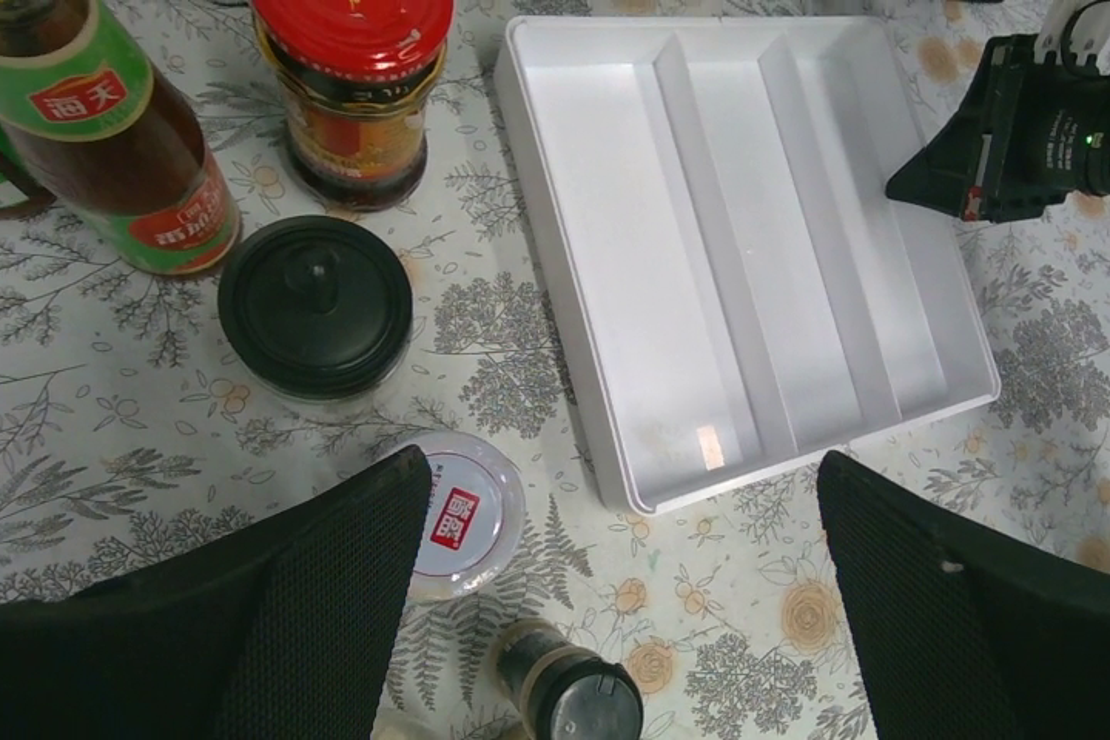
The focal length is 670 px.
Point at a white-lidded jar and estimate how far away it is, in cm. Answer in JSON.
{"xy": [475, 509], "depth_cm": 24.4}
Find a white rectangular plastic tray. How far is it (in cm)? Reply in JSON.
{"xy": [765, 309], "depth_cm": 42.1}
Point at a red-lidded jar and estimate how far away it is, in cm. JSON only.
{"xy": [352, 50], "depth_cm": 21.7}
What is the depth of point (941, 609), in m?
0.092
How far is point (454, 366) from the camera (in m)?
0.344
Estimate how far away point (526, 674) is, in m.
0.267
